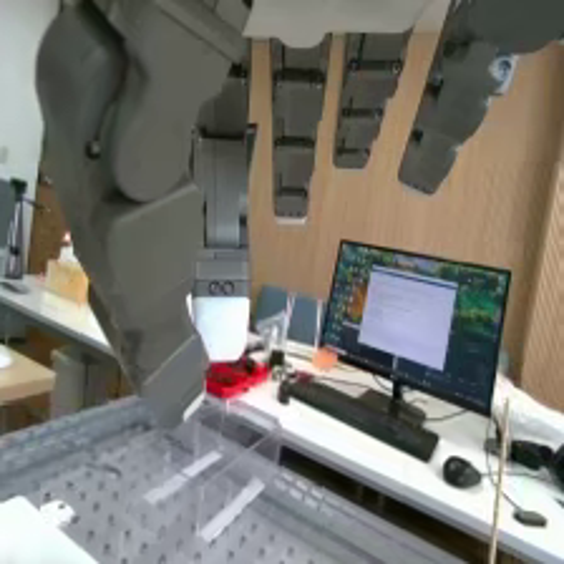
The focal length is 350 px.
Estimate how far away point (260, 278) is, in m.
3.197
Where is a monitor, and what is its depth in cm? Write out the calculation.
Location: (431, 326)
Edges: (328, 312), (500, 342)
Size in pixels = √((500 - 328)² + (342 - 312)²) = 175 px
True size ≈ 52.2 cm
Distance from the camera = focal length × true size / size in pixels = 350 × 52.2 / 175 = 104.4 cm
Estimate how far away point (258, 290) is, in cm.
320.1
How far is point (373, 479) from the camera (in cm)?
74.3
